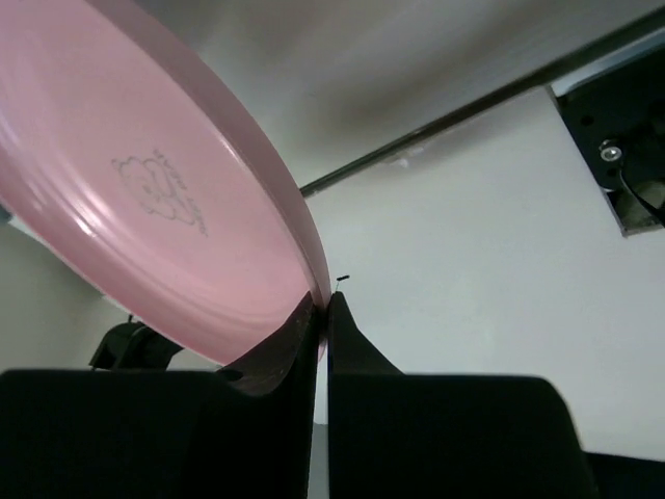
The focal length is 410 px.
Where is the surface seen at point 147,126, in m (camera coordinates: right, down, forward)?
(-0.065, -0.040, 0.135)

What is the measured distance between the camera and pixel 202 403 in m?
0.033

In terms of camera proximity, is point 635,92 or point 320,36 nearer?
point 635,92

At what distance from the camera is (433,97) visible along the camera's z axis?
0.804 ft

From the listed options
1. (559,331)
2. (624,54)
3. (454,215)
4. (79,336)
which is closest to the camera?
(624,54)

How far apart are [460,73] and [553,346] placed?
1.013 feet

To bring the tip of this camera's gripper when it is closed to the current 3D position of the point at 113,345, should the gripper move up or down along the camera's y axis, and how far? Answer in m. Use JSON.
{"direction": "down", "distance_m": 0.101}

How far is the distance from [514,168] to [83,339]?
78.0 centimetres

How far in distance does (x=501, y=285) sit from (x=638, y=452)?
410mm

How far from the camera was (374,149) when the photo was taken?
0.959ft

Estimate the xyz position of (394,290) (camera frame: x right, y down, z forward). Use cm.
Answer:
(5.5, 4.6, 42.4)

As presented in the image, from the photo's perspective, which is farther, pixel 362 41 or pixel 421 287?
pixel 421 287

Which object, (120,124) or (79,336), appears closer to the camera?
(120,124)

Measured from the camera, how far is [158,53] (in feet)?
0.299

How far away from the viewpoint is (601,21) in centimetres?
18.8

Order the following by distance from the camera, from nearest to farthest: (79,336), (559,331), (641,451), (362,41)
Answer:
1. (362,41)
2. (559,331)
3. (641,451)
4. (79,336)

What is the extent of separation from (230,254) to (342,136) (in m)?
0.152

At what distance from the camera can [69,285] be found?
2.415 feet

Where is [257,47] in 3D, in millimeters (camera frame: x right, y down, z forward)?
(-54, -126, 256)

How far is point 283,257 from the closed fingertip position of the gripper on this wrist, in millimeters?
22

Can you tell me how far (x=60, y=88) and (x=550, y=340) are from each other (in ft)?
1.412

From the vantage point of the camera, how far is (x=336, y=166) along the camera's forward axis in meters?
0.318

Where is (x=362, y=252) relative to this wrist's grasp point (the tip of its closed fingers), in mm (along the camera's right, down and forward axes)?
(25, -14, 239)

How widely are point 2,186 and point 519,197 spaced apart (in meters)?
0.292

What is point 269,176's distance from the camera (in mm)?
106

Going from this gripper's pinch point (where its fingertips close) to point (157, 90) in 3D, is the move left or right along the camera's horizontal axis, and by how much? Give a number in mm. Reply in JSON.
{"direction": "left", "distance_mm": 46}

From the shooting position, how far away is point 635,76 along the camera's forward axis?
7.72 inches
